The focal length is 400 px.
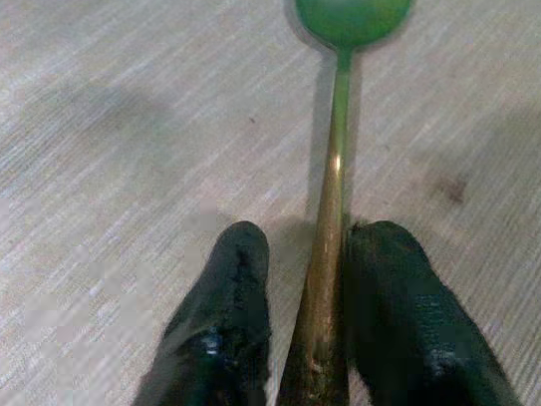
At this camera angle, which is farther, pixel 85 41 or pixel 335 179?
pixel 85 41

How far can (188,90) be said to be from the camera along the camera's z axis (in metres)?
0.126

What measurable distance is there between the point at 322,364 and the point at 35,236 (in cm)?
8.2

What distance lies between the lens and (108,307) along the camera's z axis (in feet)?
0.327

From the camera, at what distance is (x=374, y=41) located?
0.129 meters

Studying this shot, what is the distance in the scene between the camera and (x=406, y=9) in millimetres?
132

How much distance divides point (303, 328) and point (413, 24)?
4.08 inches

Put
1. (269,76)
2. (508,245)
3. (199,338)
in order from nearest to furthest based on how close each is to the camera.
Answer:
(199,338) < (508,245) < (269,76)

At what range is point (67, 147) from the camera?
0.395ft

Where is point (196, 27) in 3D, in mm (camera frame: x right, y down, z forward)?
(-24, -58, 137)

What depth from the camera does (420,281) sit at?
0.077 metres

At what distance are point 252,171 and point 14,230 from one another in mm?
66

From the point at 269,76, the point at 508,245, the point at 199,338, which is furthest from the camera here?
the point at 269,76

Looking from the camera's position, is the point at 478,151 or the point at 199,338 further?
the point at 478,151

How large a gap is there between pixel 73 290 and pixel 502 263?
0.361ft

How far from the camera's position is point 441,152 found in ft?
0.381

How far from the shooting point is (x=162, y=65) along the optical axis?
5.14 inches

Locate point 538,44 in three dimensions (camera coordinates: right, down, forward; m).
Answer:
(0.087, -0.051, 0.129)

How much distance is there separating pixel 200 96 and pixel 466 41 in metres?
0.088

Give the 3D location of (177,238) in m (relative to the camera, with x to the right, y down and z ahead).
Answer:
(-0.024, 0.010, 0.106)

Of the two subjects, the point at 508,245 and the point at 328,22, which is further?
the point at 328,22

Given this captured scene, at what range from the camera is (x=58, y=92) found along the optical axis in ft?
0.423
